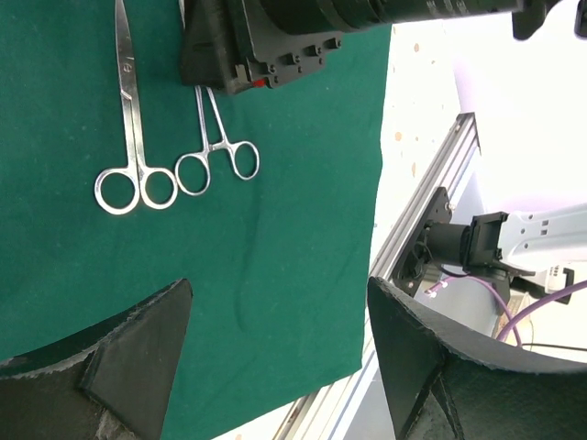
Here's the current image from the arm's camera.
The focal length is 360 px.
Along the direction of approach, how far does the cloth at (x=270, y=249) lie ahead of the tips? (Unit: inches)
The cloth at (x=270, y=249): 4.5 inches.
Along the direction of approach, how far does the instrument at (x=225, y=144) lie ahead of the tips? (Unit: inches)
The instrument at (x=225, y=144): 5.8 inches.
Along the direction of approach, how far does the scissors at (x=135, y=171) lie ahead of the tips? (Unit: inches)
The scissors at (x=135, y=171): 3.8 inches.
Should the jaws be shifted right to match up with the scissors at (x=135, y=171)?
No
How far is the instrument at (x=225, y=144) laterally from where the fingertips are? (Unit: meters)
Something like 0.048 meters to the left.
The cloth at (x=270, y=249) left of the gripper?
Yes
